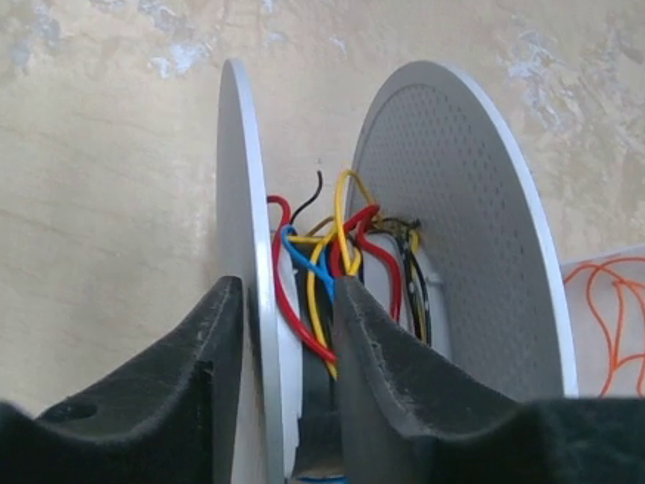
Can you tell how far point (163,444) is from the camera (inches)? about 2.4 in
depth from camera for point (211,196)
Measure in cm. about 33.4 cm
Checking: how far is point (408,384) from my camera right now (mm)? about 84 mm
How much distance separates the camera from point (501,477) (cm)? about 4.2 cm
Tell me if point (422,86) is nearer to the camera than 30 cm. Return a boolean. true
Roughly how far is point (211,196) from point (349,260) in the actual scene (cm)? about 15.4 cm
